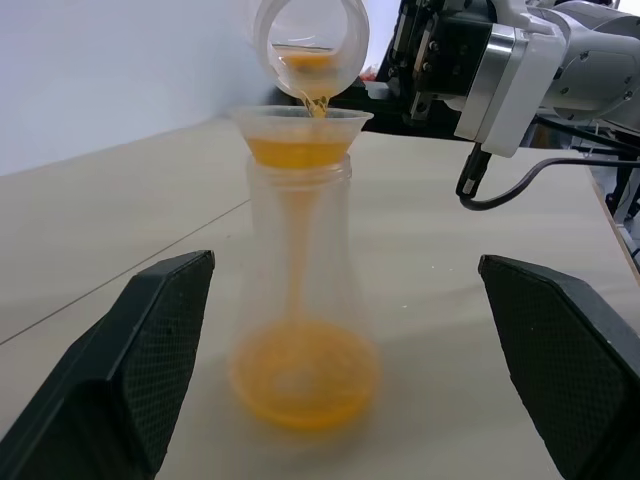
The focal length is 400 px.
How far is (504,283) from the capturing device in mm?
90

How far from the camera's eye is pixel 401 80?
205 mm

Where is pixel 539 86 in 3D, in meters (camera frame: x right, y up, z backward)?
(0.095, 0.067, -0.168)

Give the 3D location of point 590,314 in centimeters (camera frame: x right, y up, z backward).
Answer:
(4.6, -1.3, -6.5)

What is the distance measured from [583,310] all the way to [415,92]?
5.70 inches

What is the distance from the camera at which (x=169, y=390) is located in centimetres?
7.1

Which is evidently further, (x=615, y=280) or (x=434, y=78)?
(x=615, y=280)

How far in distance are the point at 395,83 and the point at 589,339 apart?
18.4 centimetres

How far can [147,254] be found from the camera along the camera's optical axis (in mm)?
373

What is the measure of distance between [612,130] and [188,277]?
0.295 meters

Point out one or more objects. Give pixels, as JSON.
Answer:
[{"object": "orange liquid", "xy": [302, 371]}]

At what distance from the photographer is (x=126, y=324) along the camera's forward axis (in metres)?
0.063

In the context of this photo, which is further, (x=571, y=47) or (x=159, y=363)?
(x=571, y=47)

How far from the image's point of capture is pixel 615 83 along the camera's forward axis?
0.695 ft

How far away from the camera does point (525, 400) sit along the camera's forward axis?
79 mm

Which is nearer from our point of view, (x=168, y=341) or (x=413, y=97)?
(x=168, y=341)

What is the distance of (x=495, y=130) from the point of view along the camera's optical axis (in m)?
0.177

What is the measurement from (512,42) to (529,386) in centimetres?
14.7
